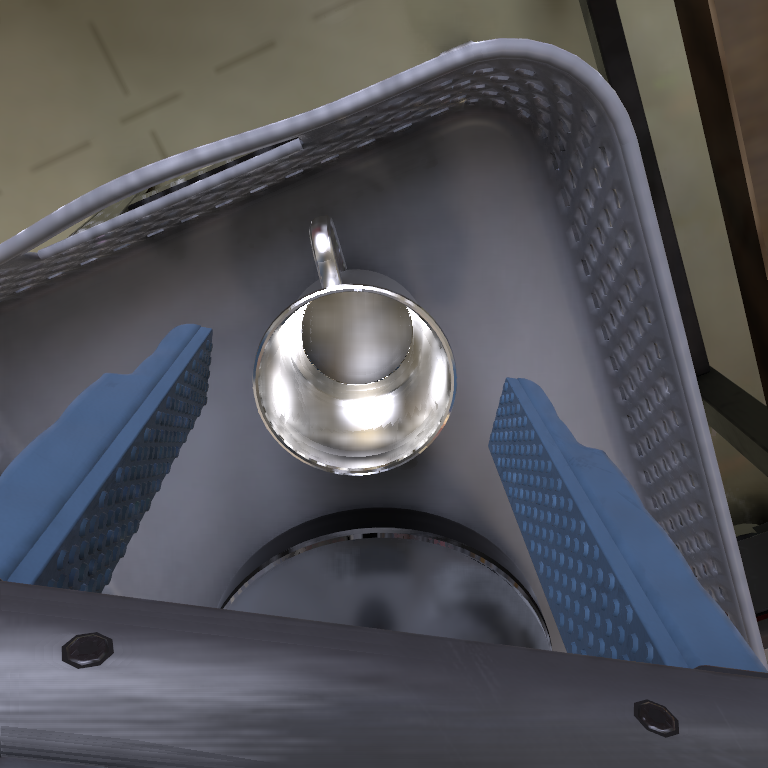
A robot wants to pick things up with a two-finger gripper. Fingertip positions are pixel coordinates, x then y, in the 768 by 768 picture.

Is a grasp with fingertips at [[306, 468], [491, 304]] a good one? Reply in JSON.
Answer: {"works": true}

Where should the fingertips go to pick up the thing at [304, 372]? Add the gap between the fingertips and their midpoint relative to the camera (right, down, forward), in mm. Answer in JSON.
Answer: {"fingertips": [[231, 349], [479, 357]], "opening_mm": 84, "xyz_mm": [-9, -10, 235]}

